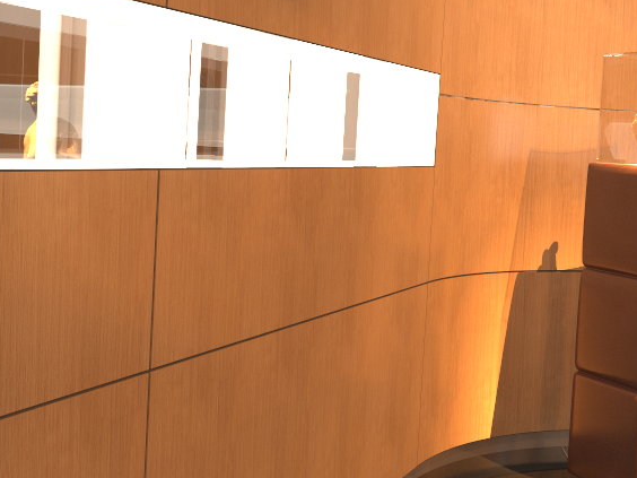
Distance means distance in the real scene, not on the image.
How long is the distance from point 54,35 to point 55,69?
72mm

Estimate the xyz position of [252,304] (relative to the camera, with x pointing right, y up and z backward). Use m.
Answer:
(-0.20, -0.20, -3.02)

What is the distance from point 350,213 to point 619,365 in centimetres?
164

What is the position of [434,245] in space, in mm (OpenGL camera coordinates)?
(515, -28, -4518)

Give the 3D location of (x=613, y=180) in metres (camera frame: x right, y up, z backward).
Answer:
(1.32, 0.27, -4.55)

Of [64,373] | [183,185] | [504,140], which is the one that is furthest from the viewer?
[504,140]

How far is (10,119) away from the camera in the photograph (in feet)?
6.59

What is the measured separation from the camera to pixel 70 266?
7.30 ft

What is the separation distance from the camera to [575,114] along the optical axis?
5140 mm

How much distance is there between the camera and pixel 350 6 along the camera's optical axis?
347cm

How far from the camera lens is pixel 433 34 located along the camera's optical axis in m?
4.26

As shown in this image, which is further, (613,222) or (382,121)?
(613,222)

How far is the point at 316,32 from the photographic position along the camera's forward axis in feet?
10.6

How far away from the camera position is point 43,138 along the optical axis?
2.10m

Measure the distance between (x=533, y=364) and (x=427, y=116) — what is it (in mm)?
1593

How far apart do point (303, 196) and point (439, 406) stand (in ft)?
6.05

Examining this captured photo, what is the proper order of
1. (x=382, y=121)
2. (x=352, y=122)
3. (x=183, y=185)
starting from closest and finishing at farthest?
(x=183, y=185) → (x=352, y=122) → (x=382, y=121)

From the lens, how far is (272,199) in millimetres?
3074

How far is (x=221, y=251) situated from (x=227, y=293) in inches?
5.2

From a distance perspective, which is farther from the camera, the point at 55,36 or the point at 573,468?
the point at 573,468

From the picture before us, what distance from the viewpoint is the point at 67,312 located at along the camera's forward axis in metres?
2.23

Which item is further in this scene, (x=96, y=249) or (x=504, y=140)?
(x=504, y=140)

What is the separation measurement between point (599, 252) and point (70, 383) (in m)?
3.01
